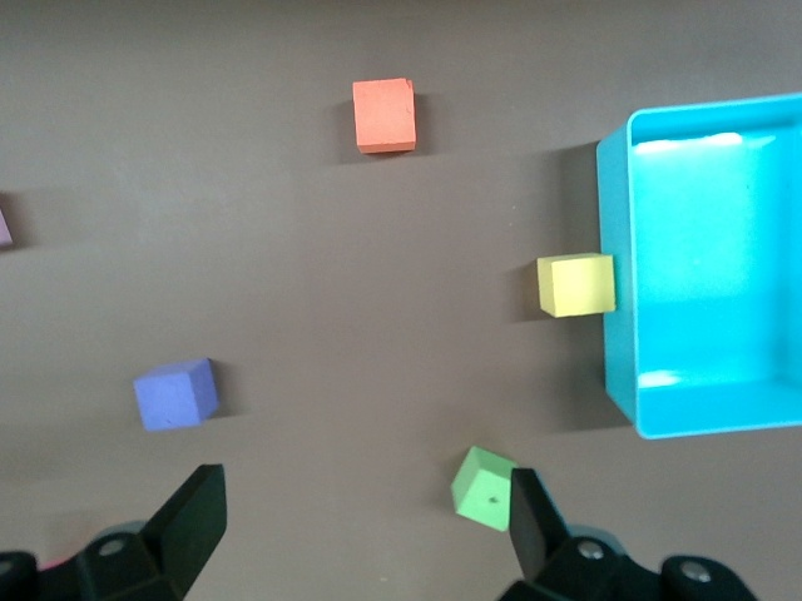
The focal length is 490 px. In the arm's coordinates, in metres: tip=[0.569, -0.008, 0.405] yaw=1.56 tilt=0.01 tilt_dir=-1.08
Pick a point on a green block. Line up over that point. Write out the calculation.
Green block: at (480, 487)
Spot straight below the gripper: (395, 310)
Gap right in the picture ≈ 0.093 m
Gap up in the picture ≈ -0.194 m
Picture right, in the arm's axes = (cos(yaw), sin(yaw)) = (cos(1.56), sin(1.56)) = (0.011, 1.000)
Picture up, in the arm's axes = (-sin(yaw), cos(yaw)) = (-1.000, 0.011)
Move = gap right × picture right + gap up × picture up = 0.093 × (0.011, 1.000) + (-0.194) × (-1.000, 0.011) = (0.195, 0.091) m
New position = tip + move = (0.569, -0.008) + (0.195, 0.091) = (0.764, 0.083) m
Length of the move = √(0.195² + 0.091²) = 0.215 m
Already lined up (within 0.02 m)? 0.215 ≥ 0.02, so no
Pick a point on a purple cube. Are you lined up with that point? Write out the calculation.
Purple cube: at (177, 395)
Spot straight below the gripper: (395, 310)
Gap right in the picture ≈ -0.239 m
Gap up in the picture ≈ -0.084 m
Picture right, in the arm's axes = (cos(yaw), sin(yaw)) = (cos(1.56), sin(1.56)) = (0.011, 1.000)
Picture up, in the arm's axes = (-sin(yaw), cos(yaw)) = (-1.000, 0.011)
Move = gap right × picture right + gap up × picture up = -0.239 × (0.011, 1.000) + (-0.084) × (-1.000, 0.011) = (0.081, -0.240) m
New position = tip + move = (0.569, -0.008) + (0.081, -0.240) = (0.650, -0.248) m
Length of the move = √(0.081² + (-0.240)²) = 0.253 m
Lined up (within 0.02 m)? 0.253 ≥ 0.02, so no
